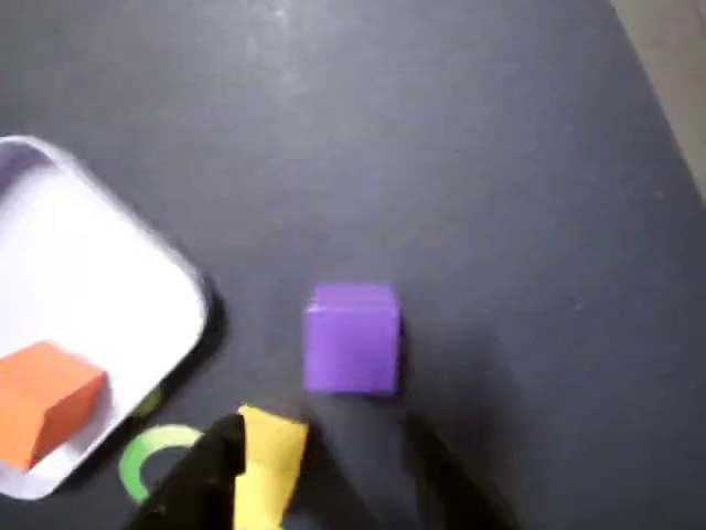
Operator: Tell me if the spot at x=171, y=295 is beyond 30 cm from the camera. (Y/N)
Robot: N
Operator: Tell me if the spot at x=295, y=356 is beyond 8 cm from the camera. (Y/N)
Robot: Y
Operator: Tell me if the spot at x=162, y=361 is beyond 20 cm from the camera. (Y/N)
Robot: N
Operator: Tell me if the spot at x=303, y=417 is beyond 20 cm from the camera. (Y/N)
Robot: N
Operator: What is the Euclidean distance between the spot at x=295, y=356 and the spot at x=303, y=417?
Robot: About 2.5 cm
